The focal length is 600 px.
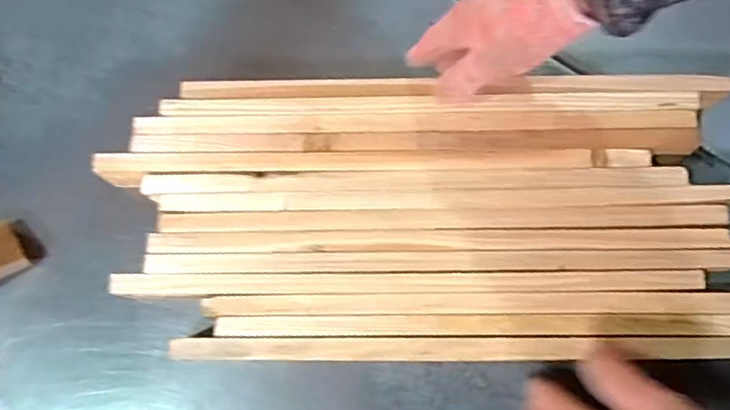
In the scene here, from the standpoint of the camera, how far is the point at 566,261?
0.504 m

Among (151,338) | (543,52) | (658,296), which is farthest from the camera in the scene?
(151,338)

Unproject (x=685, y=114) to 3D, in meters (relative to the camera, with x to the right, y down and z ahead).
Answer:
(0.288, -0.082, 0.529)

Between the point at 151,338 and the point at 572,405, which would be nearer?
the point at 572,405

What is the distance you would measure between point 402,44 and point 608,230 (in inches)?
10.62

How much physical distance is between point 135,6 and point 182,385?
0.393m

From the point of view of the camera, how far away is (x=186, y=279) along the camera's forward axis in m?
0.515

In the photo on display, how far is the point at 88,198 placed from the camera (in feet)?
1.925

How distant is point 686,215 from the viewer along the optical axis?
0.508 metres

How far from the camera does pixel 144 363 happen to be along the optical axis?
54.7 cm

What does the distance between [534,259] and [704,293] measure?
141 mm

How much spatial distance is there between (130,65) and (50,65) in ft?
0.259

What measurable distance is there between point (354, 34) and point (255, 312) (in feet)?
0.988

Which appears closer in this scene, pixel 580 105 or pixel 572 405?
pixel 572 405

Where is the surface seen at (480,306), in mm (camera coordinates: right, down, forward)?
(97, 85, 497)

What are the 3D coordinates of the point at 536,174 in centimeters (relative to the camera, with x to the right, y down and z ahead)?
(15.1, -2.7, 52.4)

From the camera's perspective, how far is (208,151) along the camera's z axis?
0.542 metres

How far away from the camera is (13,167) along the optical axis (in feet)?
1.953

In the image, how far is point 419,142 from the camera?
1.749 feet

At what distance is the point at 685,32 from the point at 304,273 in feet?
1.470

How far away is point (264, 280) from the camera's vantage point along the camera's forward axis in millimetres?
512

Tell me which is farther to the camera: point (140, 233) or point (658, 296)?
point (140, 233)

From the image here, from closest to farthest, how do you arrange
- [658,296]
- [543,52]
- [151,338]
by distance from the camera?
[543,52] → [658,296] → [151,338]
